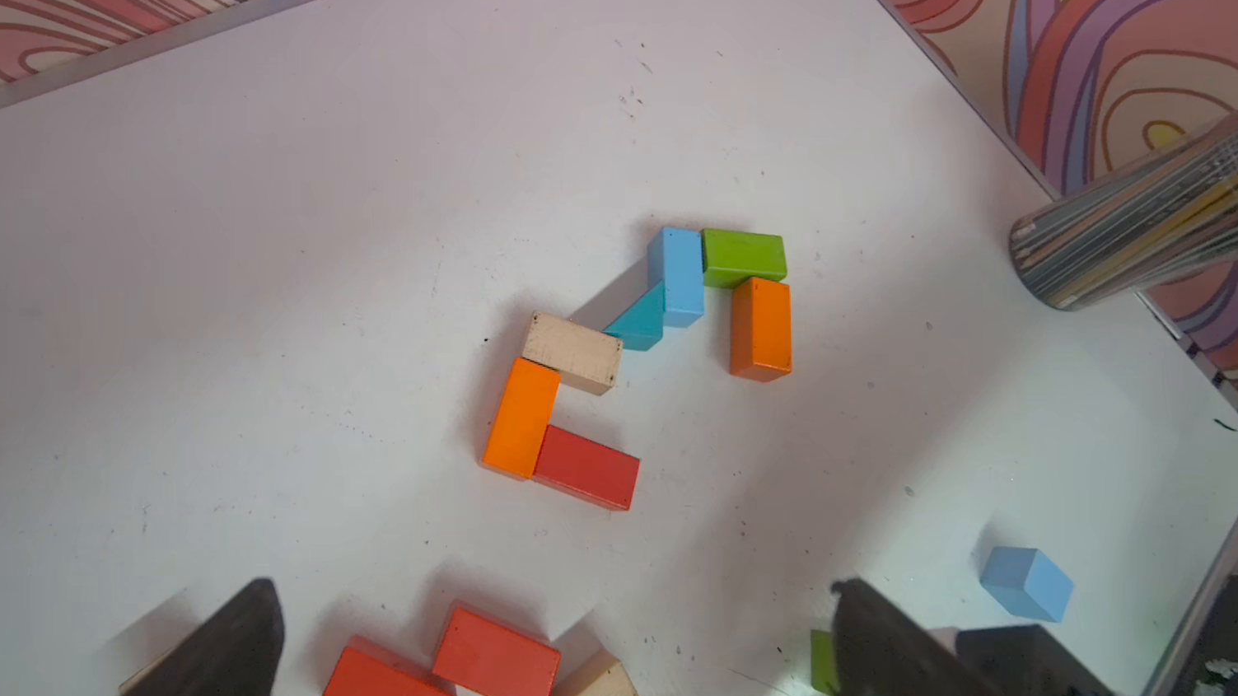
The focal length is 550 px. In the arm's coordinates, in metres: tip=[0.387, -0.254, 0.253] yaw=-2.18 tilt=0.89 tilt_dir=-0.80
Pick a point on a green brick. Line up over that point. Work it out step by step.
Green brick: pixel (740, 255)
Spot straight below the gripper: (456, 567)
Gap right in the picture ≈ 0.179 m
Gap up in the picture ≈ 0.180 m
Picture right, in the arm's axes = (cos(yaw), sin(yaw)) = (cos(-2.18), sin(-2.18)) = (-0.572, -0.820)
Picture up, in the arm's axes = (-sin(yaw), cos(yaw)) = (0.820, -0.572)
Move = gap right × picture right + gap up × picture up = 0.179 × (-0.572, -0.820) + 0.180 × (0.820, -0.572) = (0.045, -0.250) m
Target = tip + move = (0.387, -0.254) + (0.045, -0.250) = (0.432, -0.504) m
Distance to move = √(0.045² + (-0.250)²) = 0.254 m
Lined up before moving (within 0.02 m)? 0.254 ≥ 0.02, so no
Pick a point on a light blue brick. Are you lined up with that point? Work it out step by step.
Light blue brick: pixel (1032, 588)
Spot straight below the gripper: (456, 567)
Gap right in the picture ≈ 0.351 m
Gap up in the picture ≈ -0.016 m
Picture right, in the arm's axes = (cos(yaw), sin(yaw)) = (cos(-2.18), sin(-2.18)) = (-0.572, -0.820)
Picture up, in the arm's axes = (-sin(yaw), cos(yaw)) = (0.820, -0.572)
Move = gap right × picture right + gap up × picture up = 0.351 × (-0.572, -0.820) + (-0.016) × (0.820, -0.572) = (-0.214, -0.279) m
Target = tip + move = (0.387, -0.254) + (-0.214, -0.279) = (0.173, -0.533) m
Distance to move = √((-0.214)² + (-0.279)²) = 0.352 m
Lined up (within 0.02 m)? 0.352 ≥ 0.02, so no
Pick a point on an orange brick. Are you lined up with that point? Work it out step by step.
Orange brick: pixel (763, 307)
Spot straight below the gripper: (456, 567)
Gap right in the picture ≈ 0.191 m
Gap up in the picture ≈ 0.146 m
Picture right, in the arm's axes = (cos(yaw), sin(yaw)) = (cos(-2.18), sin(-2.18)) = (-0.572, -0.820)
Picture up, in the arm's axes = (-sin(yaw), cos(yaw)) = (0.820, -0.572)
Move = gap right × picture right + gap up × picture up = 0.191 × (-0.572, -0.820) + 0.146 × (0.820, -0.572) = (0.010, -0.240) m
Target = tip + move = (0.387, -0.254) + (0.010, -0.240) = (0.397, -0.494) m
Distance to move = √(0.010² + (-0.240)²) = 0.240 m
Lined up (within 0.02 m)? 0.240 ≥ 0.02, so no
